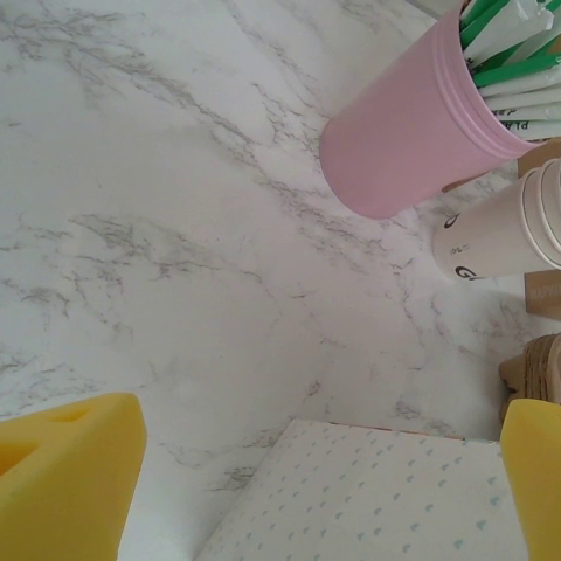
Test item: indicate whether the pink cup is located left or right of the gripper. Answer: right
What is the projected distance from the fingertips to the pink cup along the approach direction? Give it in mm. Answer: 261
